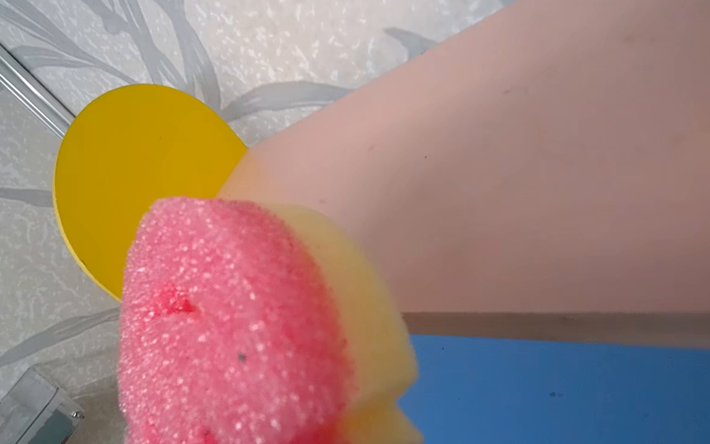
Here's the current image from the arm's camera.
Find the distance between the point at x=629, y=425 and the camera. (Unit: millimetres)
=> Measured from the camera, the point at x=629, y=425 is 330 mm away.
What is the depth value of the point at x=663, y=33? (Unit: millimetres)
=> The z-distance from the camera to the point at x=663, y=33 is 170 mm.
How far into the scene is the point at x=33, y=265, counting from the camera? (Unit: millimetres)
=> The distance between the lens and the point at x=33, y=265 is 531 mm.
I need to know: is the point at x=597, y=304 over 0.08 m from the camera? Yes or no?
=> yes
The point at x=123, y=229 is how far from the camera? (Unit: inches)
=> Relative to the camera, the point at x=123, y=229 sits at a depth of 12.6 in.
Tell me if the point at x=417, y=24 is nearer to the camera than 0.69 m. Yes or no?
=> yes
